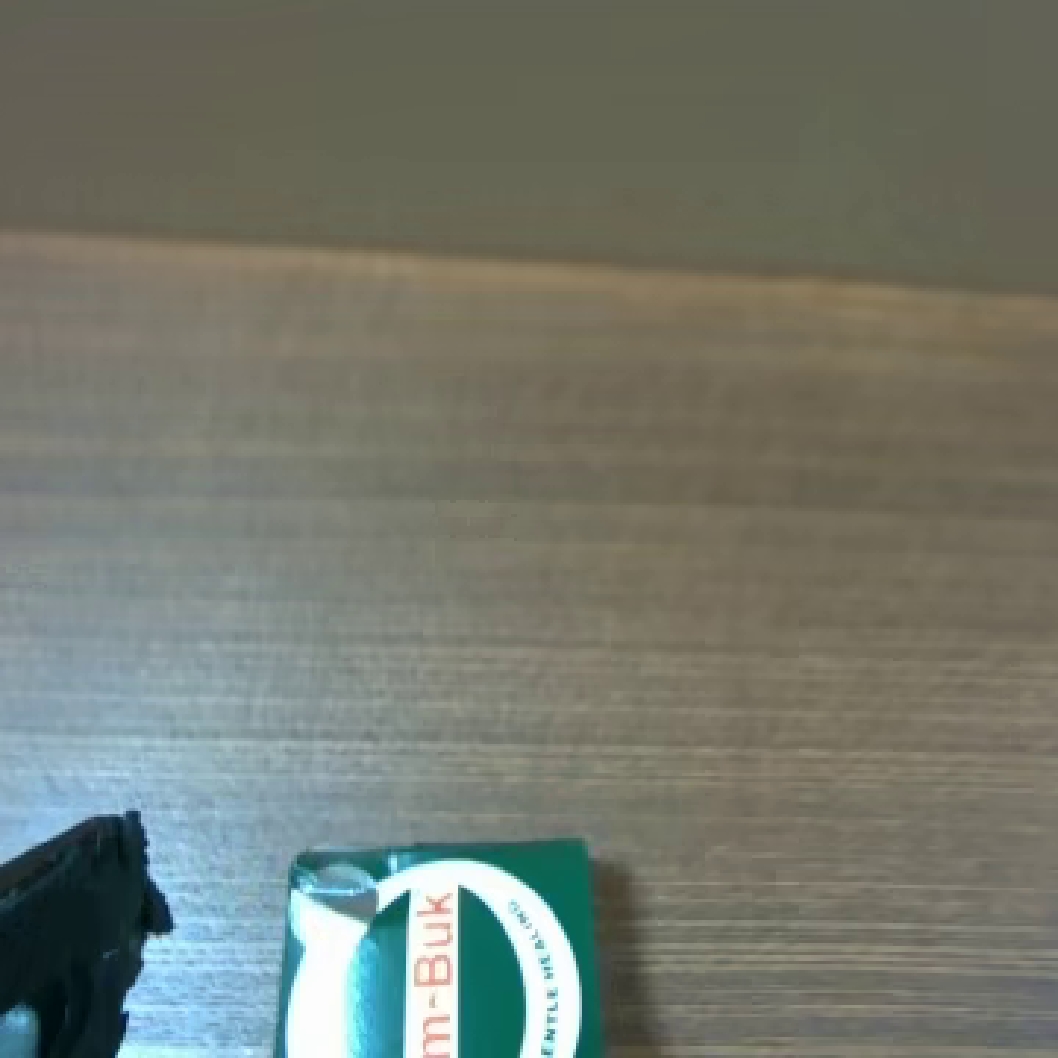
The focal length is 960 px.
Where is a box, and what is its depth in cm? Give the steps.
Position in the image: (439, 930)
Edges: (286, 949), (592, 949)
Apparent size = 592 − 286 = 306 px
True size ≈ 6.1 cm
Depth = focal length × true size / apparent size = 960 × 6.1 / 306 = 19.1 cm
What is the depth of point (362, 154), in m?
0.301
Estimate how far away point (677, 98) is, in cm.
27.7
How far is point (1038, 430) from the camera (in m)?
0.300
